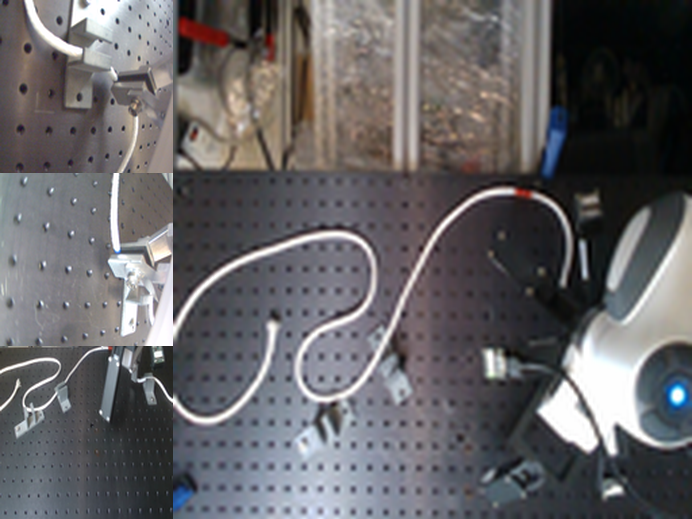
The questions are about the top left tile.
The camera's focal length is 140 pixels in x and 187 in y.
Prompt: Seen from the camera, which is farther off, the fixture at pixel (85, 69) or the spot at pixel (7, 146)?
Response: The fixture at pixel (85, 69)

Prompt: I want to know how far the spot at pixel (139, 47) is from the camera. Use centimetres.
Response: 19.4cm

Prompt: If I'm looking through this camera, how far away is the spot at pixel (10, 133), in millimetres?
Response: 97mm

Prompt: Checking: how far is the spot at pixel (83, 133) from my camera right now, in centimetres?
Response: 13.8cm

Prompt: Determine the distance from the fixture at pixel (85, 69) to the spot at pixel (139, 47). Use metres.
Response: 0.108m

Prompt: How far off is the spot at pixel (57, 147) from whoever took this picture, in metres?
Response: 0.122m

